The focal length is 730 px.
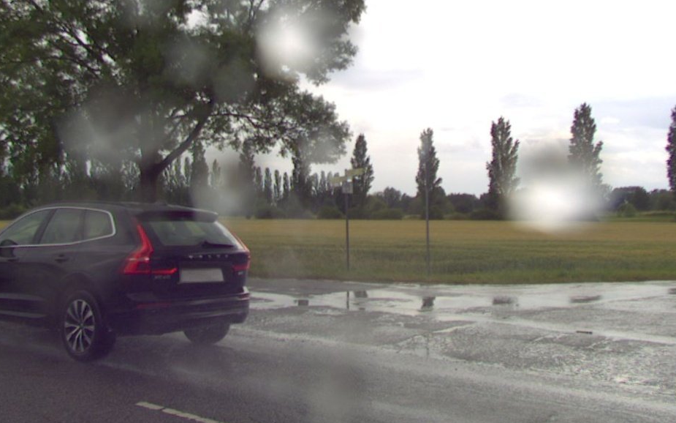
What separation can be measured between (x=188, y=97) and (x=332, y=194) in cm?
718

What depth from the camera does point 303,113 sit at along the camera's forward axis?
23.2 m

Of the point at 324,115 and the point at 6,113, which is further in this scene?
the point at 6,113

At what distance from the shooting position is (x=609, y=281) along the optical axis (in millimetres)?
21047

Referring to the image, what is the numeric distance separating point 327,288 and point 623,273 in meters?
18.8

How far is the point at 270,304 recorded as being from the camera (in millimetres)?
6259

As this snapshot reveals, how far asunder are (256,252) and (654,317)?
8520 millimetres

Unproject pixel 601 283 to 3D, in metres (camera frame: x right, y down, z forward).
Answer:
(7.16, 1.90, 20.45)

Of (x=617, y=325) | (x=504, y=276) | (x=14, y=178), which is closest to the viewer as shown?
(x=617, y=325)

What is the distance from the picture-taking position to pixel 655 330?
35.3 feet

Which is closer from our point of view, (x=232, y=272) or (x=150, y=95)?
(x=232, y=272)

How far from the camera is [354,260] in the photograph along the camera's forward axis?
1933 centimetres

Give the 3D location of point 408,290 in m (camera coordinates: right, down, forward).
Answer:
(1.58, 1.74, 16.76)

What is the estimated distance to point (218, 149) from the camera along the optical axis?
3213cm

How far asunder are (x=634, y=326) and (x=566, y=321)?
952 millimetres

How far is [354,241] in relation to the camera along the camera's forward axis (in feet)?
63.8

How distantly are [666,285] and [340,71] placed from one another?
12537 millimetres

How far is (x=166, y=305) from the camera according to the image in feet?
21.4

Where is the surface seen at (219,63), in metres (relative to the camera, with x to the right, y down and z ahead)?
(-3.28, -3.96, 19.87)

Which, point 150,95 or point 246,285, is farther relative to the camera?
point 150,95

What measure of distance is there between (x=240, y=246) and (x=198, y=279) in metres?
0.45

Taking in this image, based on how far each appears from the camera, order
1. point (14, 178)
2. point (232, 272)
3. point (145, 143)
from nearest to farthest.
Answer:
point (232, 272), point (145, 143), point (14, 178)

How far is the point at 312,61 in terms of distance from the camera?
20.8 m
